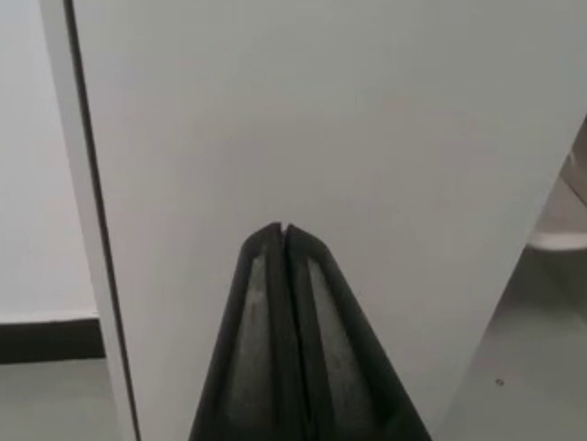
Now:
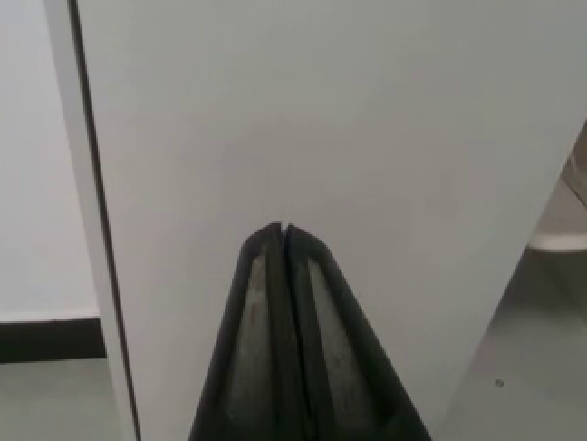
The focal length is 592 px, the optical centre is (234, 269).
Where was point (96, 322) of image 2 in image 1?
[95, 322]
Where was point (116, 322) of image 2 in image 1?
[115, 322]
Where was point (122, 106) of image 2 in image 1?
[119, 106]
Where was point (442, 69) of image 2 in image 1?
[441, 68]
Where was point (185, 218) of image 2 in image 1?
[183, 219]
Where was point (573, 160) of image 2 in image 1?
[572, 158]
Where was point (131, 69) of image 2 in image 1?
[127, 70]
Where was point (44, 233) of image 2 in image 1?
[43, 234]
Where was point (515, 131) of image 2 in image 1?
[514, 130]
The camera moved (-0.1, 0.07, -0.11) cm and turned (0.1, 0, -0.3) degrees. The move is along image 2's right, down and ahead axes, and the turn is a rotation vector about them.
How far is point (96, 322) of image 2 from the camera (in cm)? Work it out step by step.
Match in image 1: (95, 322)
Lens distortion: small
Without the rotation = (95, 322) rotated by (-0.1, 0, 0.3) degrees = (95, 322)
Shift in x = 95 - 96 = -1 px, too small to triangulate
Estimated depth ~ 72.0 cm
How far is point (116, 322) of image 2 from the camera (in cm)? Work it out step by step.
Match in image 1: (115, 322)
Lens distortion: small
Without the rotation = (115, 322) rotated by (-0.1, 0, 0.3) degrees = (115, 322)
Shift in x = 115 - 116 = -1 px, too small to triangulate
Estimated depth ~ 32.6 cm
